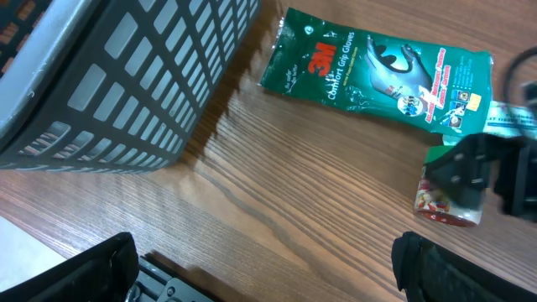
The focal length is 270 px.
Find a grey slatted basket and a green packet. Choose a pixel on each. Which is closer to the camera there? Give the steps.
Grey slatted basket: at (103, 118), depth ≈ 17.9 cm
Green packet: at (414, 82), depth ≈ 36.6 cm
Compare the depths: 17.9 < 36.6
Closer to the camera: grey slatted basket
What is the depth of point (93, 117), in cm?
16.9
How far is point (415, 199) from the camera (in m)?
0.36
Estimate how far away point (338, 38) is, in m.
0.40
